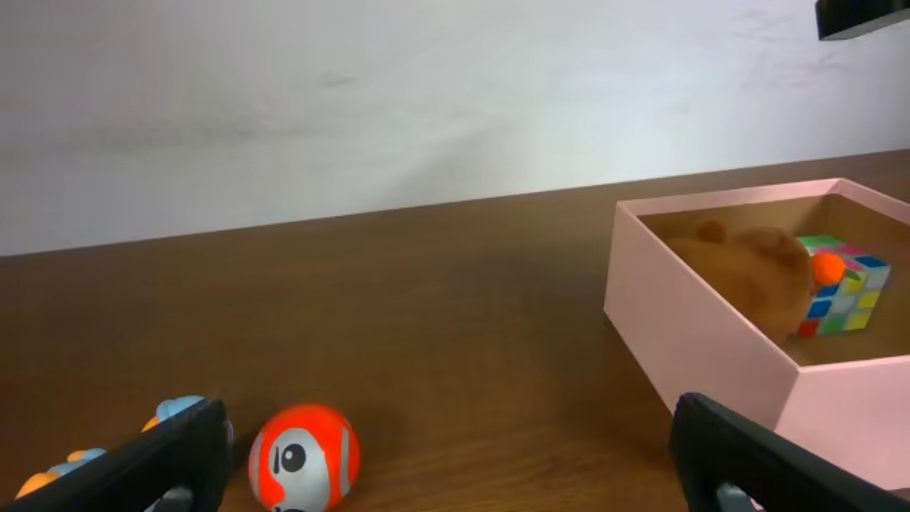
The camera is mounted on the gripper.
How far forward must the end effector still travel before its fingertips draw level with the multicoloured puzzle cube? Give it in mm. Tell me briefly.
About 213 mm along the axis.
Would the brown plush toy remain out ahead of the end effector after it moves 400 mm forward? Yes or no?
No.
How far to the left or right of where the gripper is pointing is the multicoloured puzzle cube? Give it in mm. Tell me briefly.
Around 281 mm right.
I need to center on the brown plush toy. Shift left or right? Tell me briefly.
Should be right.
